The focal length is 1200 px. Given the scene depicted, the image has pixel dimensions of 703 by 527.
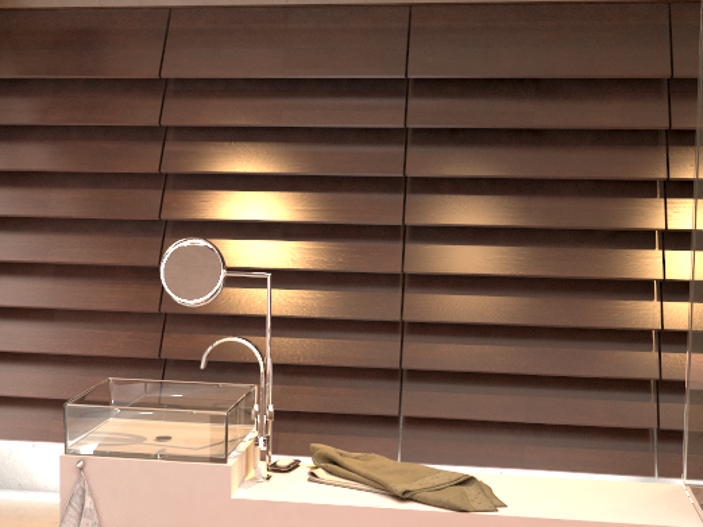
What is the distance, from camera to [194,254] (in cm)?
315

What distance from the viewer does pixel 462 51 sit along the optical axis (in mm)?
4633

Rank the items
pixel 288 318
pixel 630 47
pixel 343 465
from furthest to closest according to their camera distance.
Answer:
pixel 288 318 → pixel 630 47 → pixel 343 465

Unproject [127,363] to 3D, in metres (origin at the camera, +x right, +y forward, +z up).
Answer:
(-0.93, 4.95, -0.42)

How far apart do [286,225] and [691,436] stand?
227 centimetres

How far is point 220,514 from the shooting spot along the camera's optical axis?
2825 millimetres

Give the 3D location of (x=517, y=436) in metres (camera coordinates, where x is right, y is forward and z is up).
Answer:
(0.65, 4.76, -0.68)

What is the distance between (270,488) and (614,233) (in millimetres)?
2232

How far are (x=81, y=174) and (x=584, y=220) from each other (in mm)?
2038

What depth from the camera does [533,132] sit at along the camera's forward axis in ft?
15.3

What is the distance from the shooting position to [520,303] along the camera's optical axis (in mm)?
4682

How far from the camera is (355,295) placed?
476 centimetres

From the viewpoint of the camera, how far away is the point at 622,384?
185 inches

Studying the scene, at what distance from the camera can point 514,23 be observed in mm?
4660

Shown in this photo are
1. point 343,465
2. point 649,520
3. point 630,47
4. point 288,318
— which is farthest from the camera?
point 288,318

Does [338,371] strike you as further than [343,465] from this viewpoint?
Yes

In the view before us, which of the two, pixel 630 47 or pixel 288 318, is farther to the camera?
pixel 288 318

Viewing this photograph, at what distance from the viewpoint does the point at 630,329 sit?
4.62m

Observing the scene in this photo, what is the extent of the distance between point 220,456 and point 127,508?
0.88 ft

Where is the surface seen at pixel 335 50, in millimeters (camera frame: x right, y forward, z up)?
(-65, 4696, 837)

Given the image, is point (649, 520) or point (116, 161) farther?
point (116, 161)

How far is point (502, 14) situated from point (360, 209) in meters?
0.94

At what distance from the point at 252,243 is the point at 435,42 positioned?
1.07m
